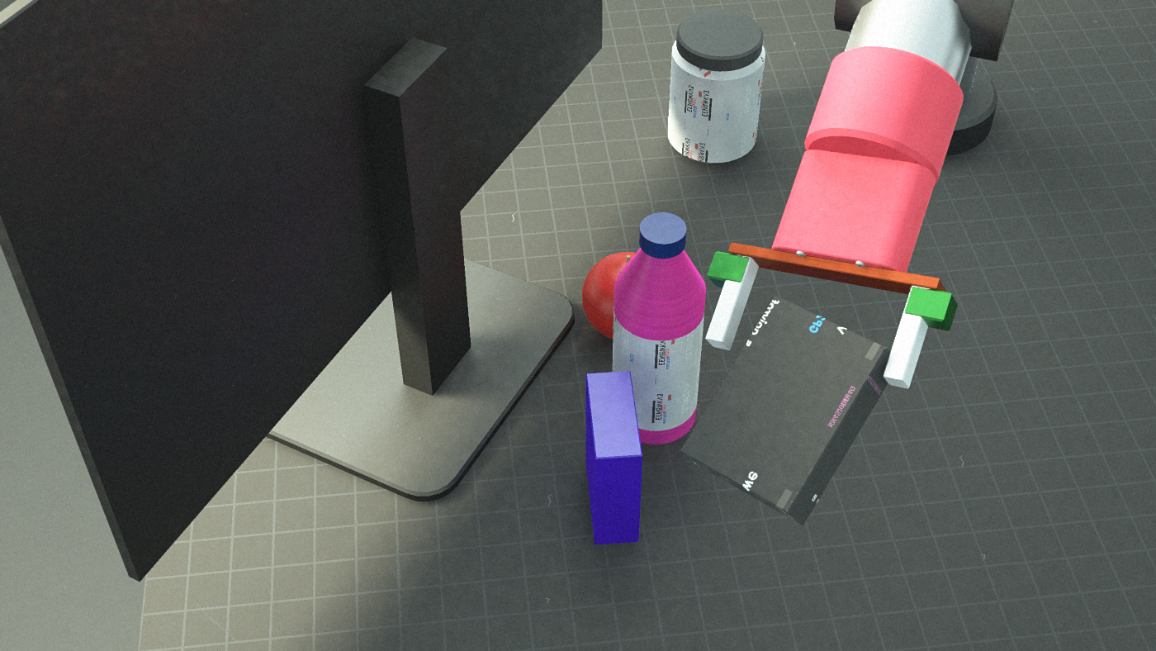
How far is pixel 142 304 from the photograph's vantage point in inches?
30.22

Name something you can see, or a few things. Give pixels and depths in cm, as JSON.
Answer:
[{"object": "box", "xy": [613, 457], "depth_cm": 93.2}, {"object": "jar", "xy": [716, 85], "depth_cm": 120.6}]

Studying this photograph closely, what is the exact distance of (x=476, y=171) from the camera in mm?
1078

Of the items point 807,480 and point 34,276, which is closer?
point 34,276

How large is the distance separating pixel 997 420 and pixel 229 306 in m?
0.557

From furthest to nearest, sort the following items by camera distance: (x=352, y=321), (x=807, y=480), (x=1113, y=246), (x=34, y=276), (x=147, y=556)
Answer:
(x=1113, y=246) → (x=352, y=321) → (x=147, y=556) → (x=807, y=480) → (x=34, y=276)

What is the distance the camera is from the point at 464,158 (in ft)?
3.454

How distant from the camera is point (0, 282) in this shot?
231.8 cm

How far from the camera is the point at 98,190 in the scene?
70.6cm

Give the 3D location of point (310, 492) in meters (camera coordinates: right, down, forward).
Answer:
(-0.186, 0.116, 1.029)

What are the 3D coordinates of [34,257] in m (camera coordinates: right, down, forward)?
(-0.249, -0.031, 0.681)

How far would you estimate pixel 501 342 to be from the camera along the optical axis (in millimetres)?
1114

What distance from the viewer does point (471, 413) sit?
1066 mm

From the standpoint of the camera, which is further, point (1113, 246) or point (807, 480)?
point (1113, 246)

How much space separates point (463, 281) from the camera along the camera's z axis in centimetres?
105.8

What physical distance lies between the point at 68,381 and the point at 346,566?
0.302 meters

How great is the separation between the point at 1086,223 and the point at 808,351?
1.801 ft

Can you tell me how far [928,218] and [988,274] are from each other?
0.250 ft
